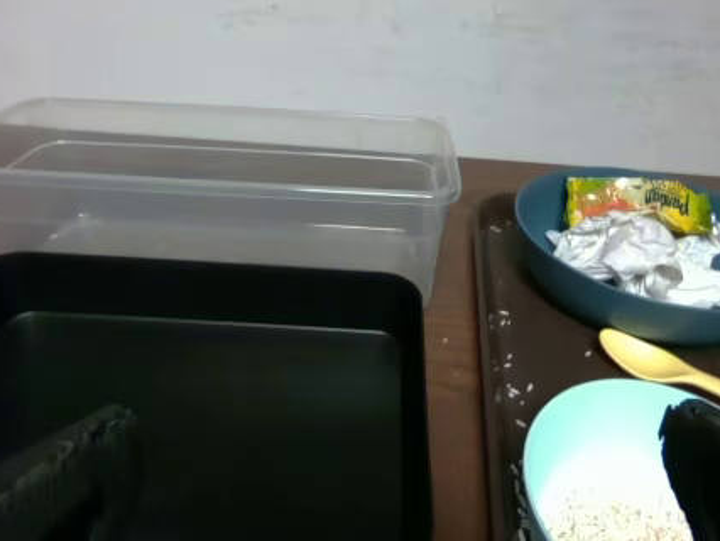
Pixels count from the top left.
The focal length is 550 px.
Question: How far does the TCP still need to travel forward to reach the level of the yellow spoon @ (x=649, y=362)?
Answer: Roughly 194 mm

Question: In which direction and by how much should the end effector translate sideways to align with the black tray @ (x=257, y=357)?
Answer: 84 mm left

Question: left/right distance from the fingertips to the yellow spoon @ (x=649, y=362)
Answer: 152 mm right

Question: Would the hand remain short of the black tray @ (x=257, y=357) following a 100 mm forward move along its axis? Yes or no?
Answer: Yes

